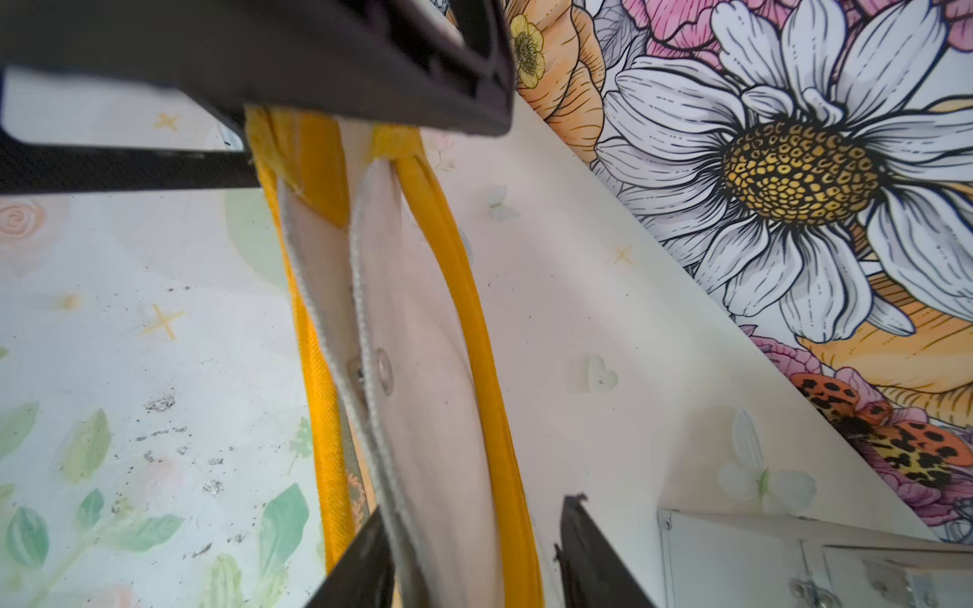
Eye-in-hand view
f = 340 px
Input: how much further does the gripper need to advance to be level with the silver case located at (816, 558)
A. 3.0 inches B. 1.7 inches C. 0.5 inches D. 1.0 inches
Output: B
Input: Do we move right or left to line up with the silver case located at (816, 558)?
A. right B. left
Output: A
